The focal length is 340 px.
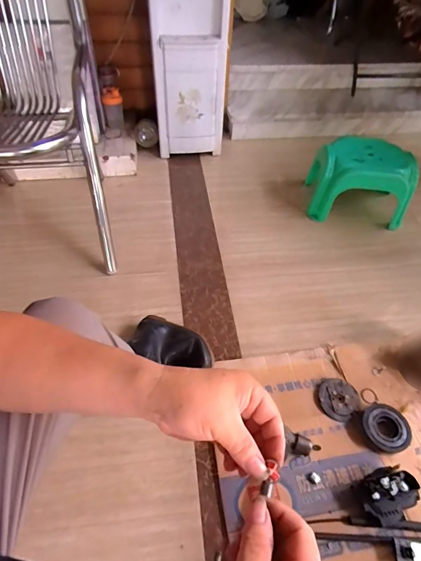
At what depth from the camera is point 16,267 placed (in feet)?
3.639

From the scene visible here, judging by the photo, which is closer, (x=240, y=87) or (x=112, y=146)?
(x=112, y=146)

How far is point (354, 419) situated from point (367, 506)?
189 mm

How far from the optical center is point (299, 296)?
3.646 feet

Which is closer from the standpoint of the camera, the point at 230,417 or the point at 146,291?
the point at 230,417

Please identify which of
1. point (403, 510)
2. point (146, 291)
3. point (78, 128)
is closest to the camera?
point (403, 510)

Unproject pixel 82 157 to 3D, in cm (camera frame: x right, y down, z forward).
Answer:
(-37.1, -35.9, 98.7)

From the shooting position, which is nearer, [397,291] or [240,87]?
[397,291]

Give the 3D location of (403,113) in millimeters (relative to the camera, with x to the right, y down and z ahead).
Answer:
(1081, -938, 1899)

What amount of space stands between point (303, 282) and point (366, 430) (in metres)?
0.492

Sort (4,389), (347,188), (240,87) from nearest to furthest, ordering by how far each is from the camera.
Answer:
1. (4,389)
2. (347,188)
3. (240,87)

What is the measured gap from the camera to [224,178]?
5.236ft

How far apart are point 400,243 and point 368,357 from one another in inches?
23.02

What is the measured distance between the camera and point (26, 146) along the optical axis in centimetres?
83.7

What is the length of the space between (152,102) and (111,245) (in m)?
1.127

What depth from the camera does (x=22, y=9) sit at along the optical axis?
1.154m

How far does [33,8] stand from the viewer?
1.170 m

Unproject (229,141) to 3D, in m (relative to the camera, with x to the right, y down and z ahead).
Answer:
(0.104, -0.756, 1.840)

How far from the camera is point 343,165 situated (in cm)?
126.2

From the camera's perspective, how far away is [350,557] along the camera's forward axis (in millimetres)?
665

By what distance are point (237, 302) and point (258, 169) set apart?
2.784 feet

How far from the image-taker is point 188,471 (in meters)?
0.769

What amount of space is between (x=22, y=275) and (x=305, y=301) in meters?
0.920
